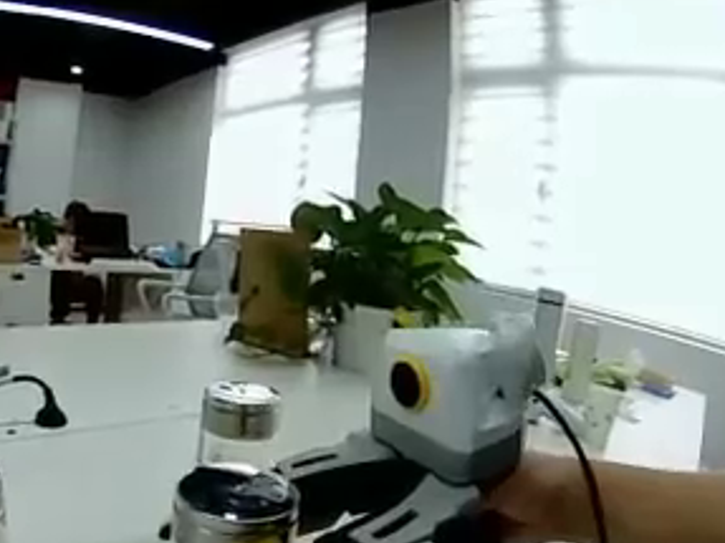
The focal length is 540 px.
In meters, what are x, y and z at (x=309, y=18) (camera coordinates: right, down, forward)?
(-0.266, -1.854, 3.579)

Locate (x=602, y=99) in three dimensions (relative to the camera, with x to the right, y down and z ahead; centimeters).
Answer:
(119.5, -85.0, 228.9)

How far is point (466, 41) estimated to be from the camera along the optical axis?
277.7 cm

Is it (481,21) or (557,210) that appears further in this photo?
(481,21)

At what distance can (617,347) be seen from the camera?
2.139 metres

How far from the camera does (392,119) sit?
9.966 ft

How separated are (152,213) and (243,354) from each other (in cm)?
426.5

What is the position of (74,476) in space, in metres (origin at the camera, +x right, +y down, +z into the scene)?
(-0.250, 0.178, 0.391)

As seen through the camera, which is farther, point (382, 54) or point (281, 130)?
point (281, 130)

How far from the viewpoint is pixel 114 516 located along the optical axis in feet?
1.134

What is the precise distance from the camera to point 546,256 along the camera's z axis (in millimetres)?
2447

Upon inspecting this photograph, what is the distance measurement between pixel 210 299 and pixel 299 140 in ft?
4.703

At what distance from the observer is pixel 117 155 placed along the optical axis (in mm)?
5103

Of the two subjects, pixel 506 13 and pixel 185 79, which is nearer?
pixel 506 13

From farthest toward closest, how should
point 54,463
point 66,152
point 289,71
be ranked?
point 66,152 > point 289,71 > point 54,463

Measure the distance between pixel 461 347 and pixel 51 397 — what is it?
18.12 inches

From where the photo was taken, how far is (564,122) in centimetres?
242.1

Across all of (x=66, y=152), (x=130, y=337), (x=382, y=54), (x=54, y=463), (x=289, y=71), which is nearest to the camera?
(x=54, y=463)

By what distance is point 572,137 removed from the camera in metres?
2.393

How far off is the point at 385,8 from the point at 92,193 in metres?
3.489

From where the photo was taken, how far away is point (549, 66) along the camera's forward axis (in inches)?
97.02

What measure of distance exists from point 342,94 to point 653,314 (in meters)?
2.307

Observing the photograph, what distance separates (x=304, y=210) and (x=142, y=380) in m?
0.499
